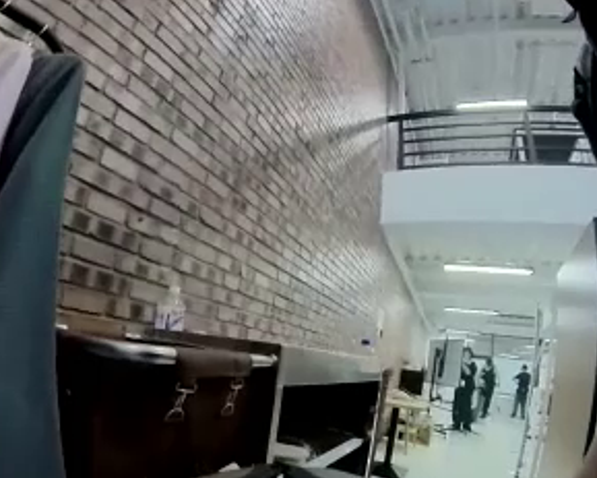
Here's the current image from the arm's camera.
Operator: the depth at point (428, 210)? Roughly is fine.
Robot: 3.0 meters.
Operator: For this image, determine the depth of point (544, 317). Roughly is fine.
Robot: It's about 3.3 meters away.
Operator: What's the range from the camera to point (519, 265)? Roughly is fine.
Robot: It's 3.5 meters away.
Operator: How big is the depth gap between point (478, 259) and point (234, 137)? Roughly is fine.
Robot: 2.4 meters farther.
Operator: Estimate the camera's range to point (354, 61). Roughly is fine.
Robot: Close to 2.7 meters.
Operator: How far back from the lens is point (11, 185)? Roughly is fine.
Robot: It's about 0.2 meters away.
